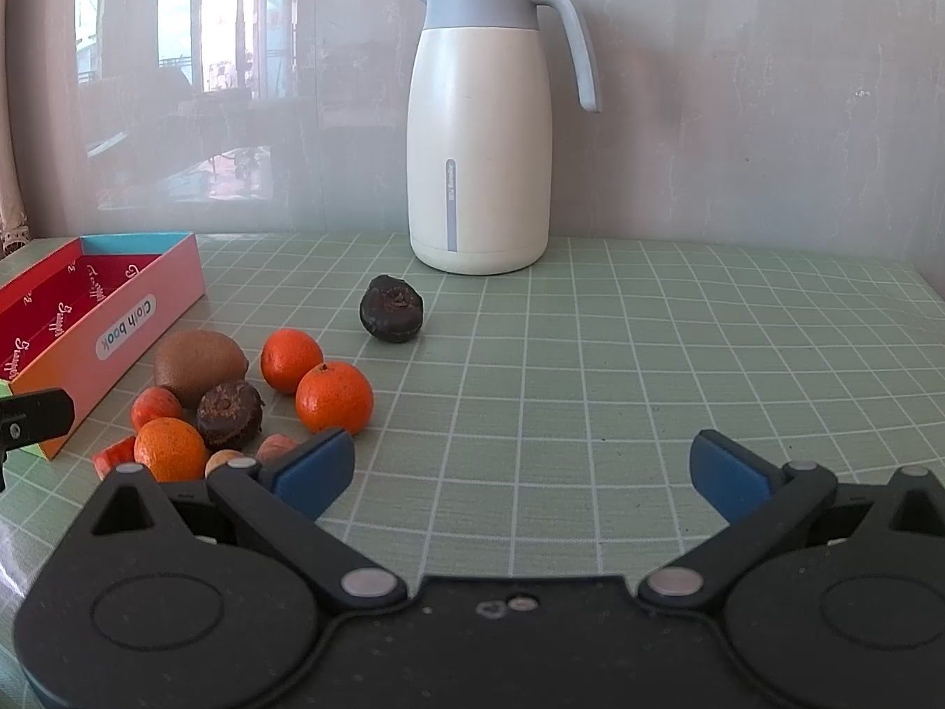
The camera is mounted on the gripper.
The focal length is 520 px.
To set a sponge in the opposite half of the image from the orange at <170, 446>, should the robot put it in the left or right half?
right
A person stands opposite the camera, facing it. Is 'reach right from the white thermos jug' the right advice for getting the orange at <170, 446>?
yes
Suppose the orange at <170, 446> and the dark round fruit at <390, 311> were shifted, keeping their distances from the camera, so it looked straight through both. Which would be at the back, the orange at <170, 446> or the dark round fruit at <390, 311>?
the dark round fruit
